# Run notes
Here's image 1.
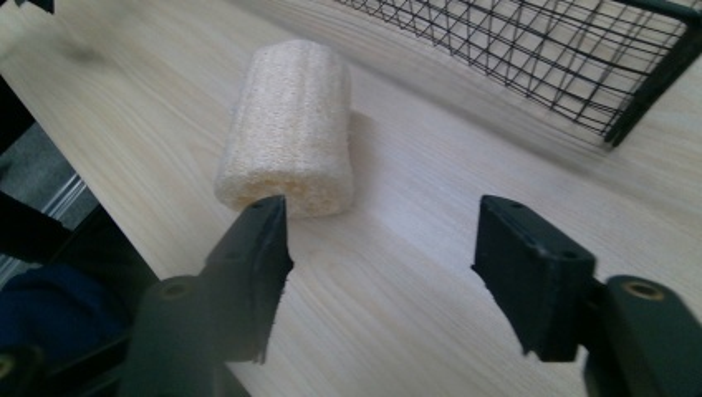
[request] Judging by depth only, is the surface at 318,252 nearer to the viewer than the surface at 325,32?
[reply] Yes
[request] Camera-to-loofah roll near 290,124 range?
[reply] Looks like 15.6 centimeters.
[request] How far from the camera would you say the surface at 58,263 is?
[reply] I'd estimate 33.0 centimeters.
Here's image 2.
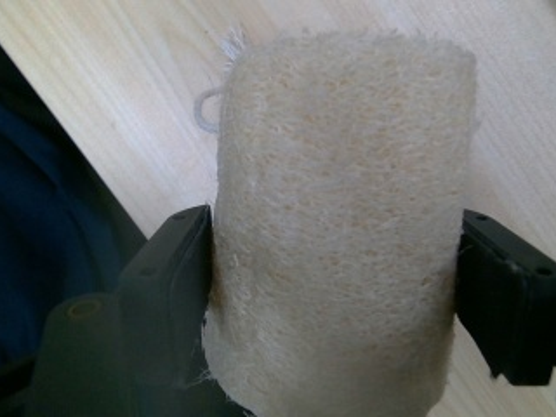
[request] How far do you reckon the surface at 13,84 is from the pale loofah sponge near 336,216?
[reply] About 30.5 centimeters.
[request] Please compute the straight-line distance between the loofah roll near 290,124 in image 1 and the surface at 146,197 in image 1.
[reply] Somewhere around 14.6 centimeters.
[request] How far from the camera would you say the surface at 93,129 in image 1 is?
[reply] Its depth is about 28.6 centimeters.
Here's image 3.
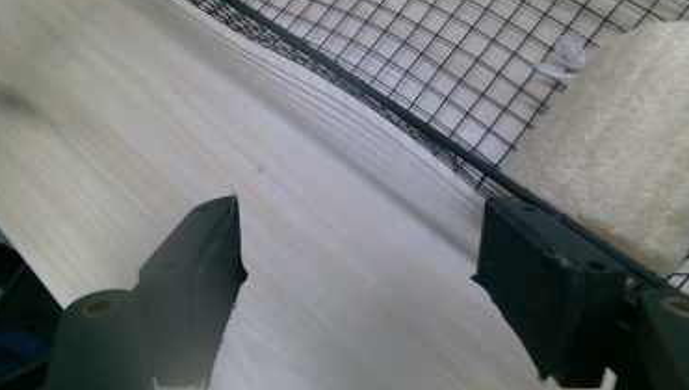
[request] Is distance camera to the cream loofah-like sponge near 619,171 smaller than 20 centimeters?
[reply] Yes
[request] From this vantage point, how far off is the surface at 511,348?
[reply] Maybe 19.0 centimeters.
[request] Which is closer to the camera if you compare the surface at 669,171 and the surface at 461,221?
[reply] the surface at 669,171
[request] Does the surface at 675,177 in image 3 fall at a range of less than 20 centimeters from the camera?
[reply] Yes
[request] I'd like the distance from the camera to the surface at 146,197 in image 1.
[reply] About 24.4 centimeters from the camera.
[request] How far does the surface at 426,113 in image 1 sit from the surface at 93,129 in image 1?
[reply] It's about 26.2 centimeters.
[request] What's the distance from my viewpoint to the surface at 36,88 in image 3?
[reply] The surface at 36,88 in image 3 sits about 28.8 centimeters away.
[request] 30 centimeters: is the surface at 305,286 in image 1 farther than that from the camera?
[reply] No
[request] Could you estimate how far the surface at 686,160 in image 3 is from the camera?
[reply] Roughly 13.2 centimeters.
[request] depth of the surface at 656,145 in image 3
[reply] Somewhere near 13.3 centimeters.
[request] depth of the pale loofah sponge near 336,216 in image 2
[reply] Around 7.1 centimeters.
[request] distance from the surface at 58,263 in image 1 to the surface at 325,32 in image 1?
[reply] It's about 31.8 centimeters.
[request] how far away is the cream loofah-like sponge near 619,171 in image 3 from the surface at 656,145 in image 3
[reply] Approximately 1.4 centimeters.
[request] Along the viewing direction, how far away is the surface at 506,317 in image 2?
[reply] Looks like 7.1 centimeters.
